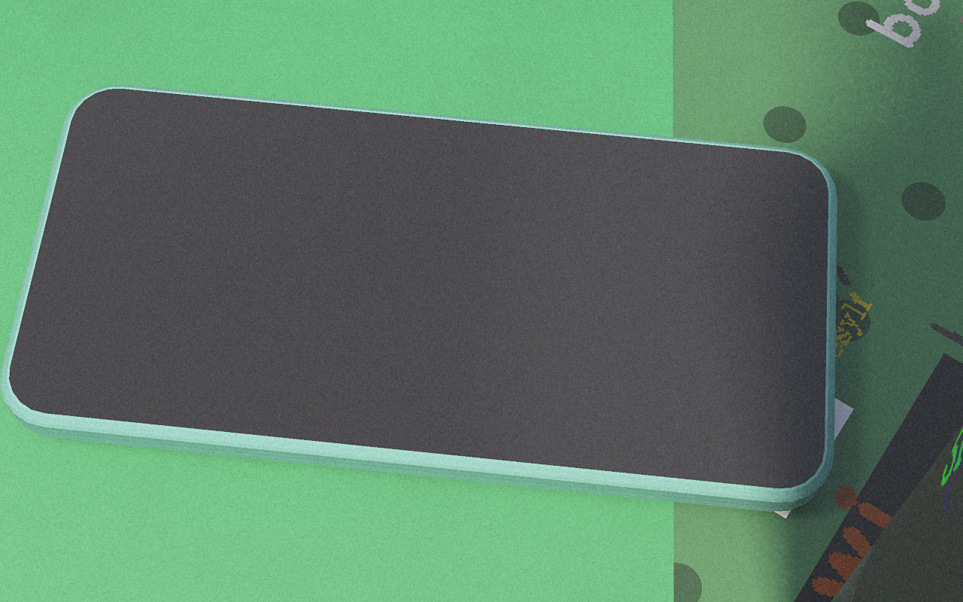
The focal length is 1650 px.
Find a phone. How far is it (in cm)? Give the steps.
Location: (433, 298)
Endpoints: (31, 252), (835, 335)
Size in the image = sqrt((835 - 31)^2 + (335 - 252)^2) = 808 px
Actual size: about 14.7 cm
Depth = focal length * actual size / size in the image = 1650 * 14.7 / 808 = 30.0 cm
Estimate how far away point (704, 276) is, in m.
0.301
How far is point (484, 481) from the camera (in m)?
0.291
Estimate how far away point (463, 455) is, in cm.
28.6
